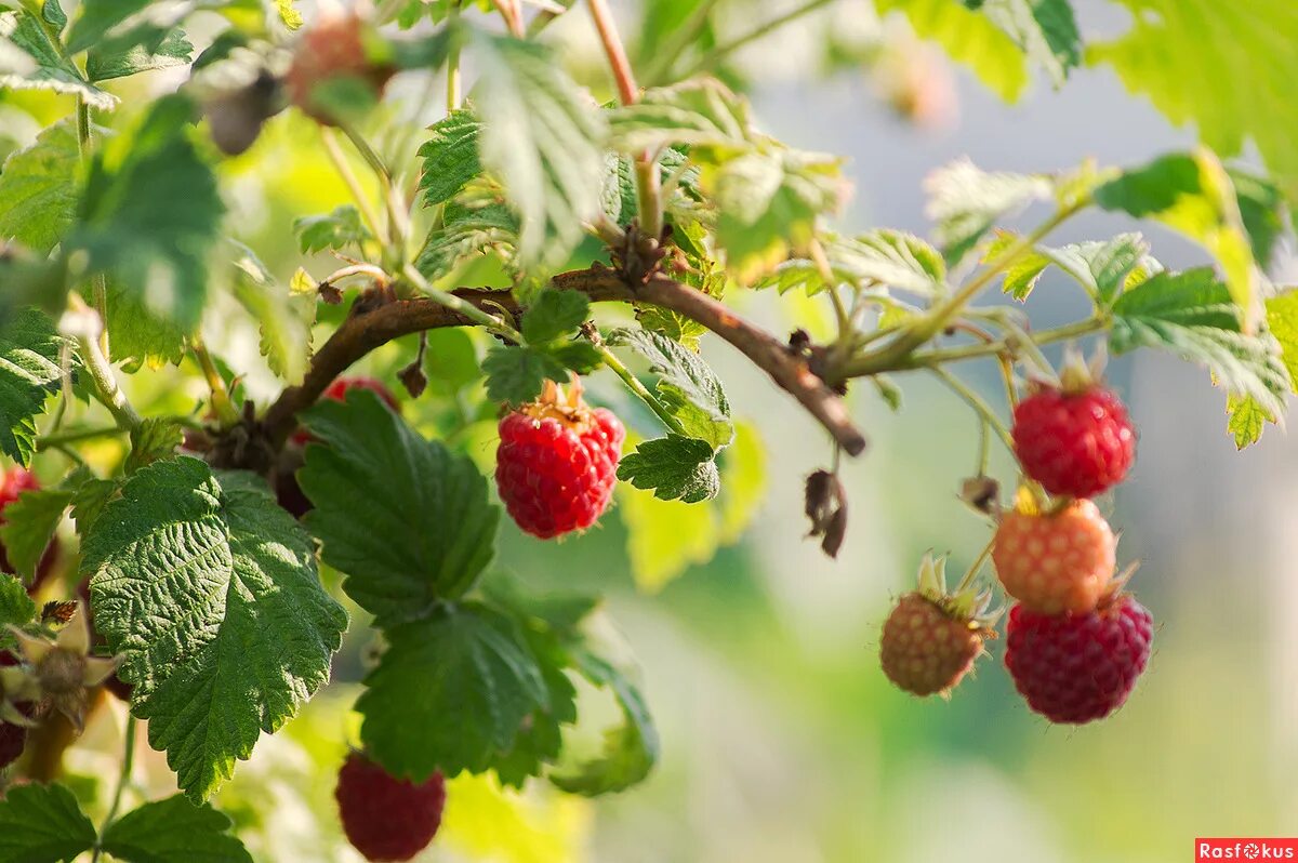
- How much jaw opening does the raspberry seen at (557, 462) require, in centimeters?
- 1.8 centimeters
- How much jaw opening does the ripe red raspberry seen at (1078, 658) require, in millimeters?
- 20 millimeters
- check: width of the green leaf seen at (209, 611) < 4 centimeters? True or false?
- True
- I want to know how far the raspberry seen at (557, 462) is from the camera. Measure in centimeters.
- 30.1 centimeters
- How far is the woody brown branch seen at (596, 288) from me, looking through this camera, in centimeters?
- 27.4 centimeters
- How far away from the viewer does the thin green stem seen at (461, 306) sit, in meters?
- 0.262 meters
